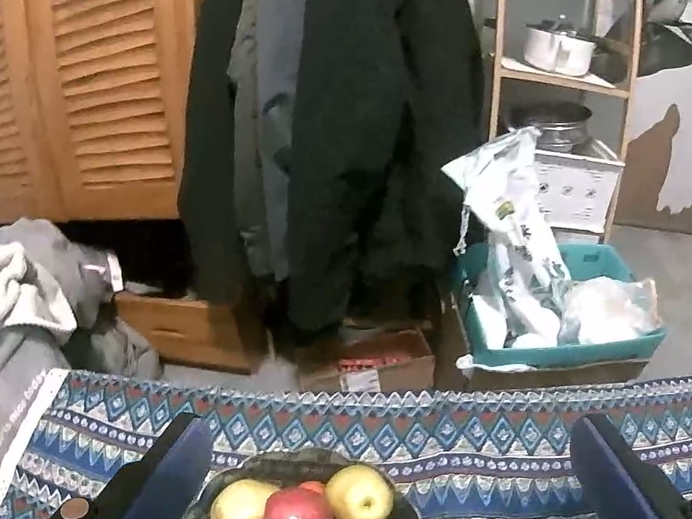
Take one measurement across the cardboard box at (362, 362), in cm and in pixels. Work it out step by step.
True size ≈ 29.4 cm
Opposite edges: (298, 366), (434, 359)
Apparent size = sqrt((434 - 298)^2 + (366 - 359)^2) = 136 px
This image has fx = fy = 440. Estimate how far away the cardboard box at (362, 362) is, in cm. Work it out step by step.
Depth = focal length * true size / apparent size = 440 * 29.4 / 136 = 95.1 cm
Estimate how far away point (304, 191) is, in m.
0.57
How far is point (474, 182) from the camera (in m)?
0.59
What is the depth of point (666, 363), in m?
1.07
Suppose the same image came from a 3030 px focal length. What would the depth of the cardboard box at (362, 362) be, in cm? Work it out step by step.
Depth = focal length * true size / apparent size = 3030 * 29.4 / 136 = 655.0 cm
